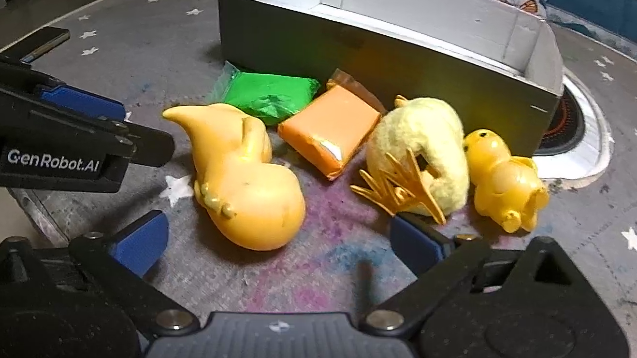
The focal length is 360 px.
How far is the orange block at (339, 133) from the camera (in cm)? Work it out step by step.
Actual span ≈ 4.1 cm
Edges: (307, 106), (357, 148)
Apparent span = √((357 − 307)² + (148 − 106)²) = 65 px
Depth = focal length × actual span ÷ apparent span = 360 × 4.1 ÷ 65 = 22.7 cm
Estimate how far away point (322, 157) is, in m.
0.207
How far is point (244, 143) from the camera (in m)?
0.176
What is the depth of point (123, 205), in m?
0.200
